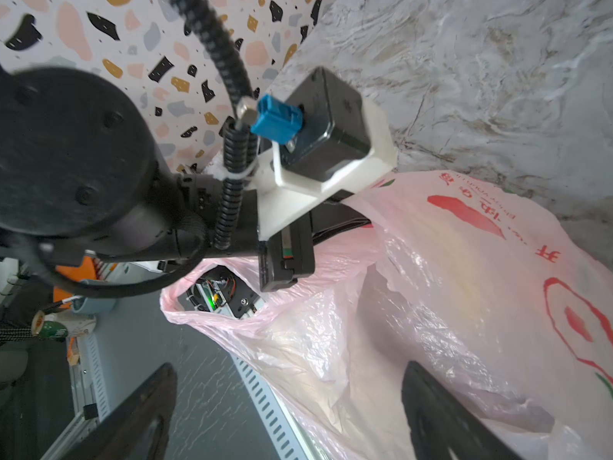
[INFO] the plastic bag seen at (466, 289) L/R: Right
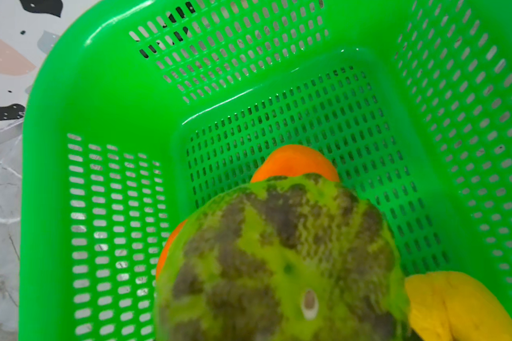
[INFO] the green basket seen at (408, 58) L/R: Right
